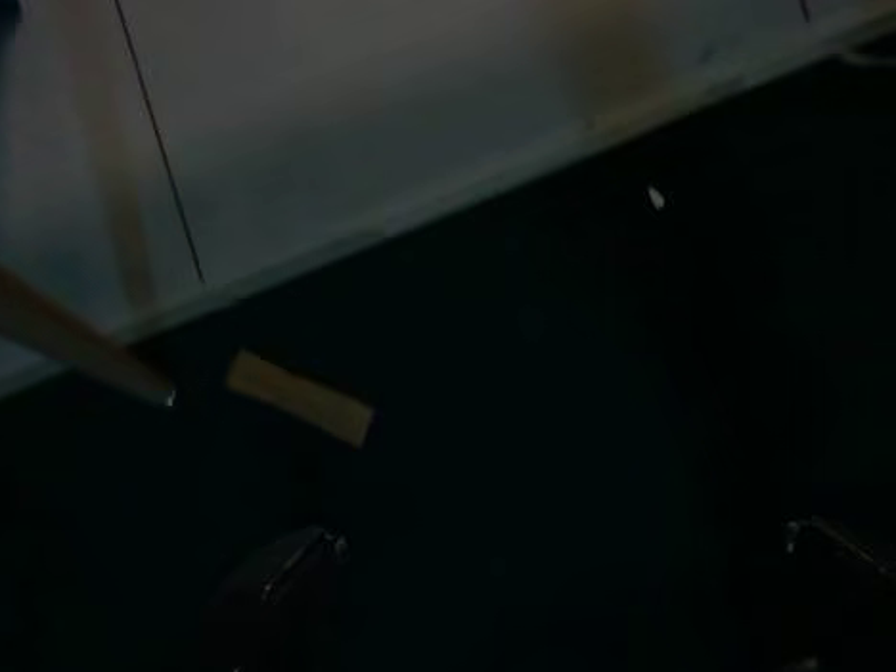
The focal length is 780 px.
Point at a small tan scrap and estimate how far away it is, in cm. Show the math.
Pixel: (299, 399)
Edge pixels: (230, 365), (369, 429)
Apparent span = √((369 - 230)² + (429 - 365)²) = 153 px
Physical span ≈ 14.8 cm
Depth = focal length × physical span / apparent span = 780 × 14.8 / 153 = 75.5 cm
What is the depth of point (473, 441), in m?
0.69
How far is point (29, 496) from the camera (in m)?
0.76
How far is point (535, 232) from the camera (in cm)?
68.0
